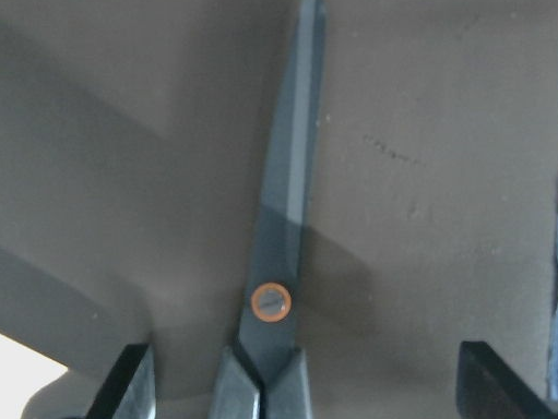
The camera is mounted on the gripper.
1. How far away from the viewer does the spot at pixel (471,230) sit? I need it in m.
0.142 m
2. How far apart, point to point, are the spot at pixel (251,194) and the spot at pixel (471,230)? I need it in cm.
6.1 cm
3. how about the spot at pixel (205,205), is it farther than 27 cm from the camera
Nope
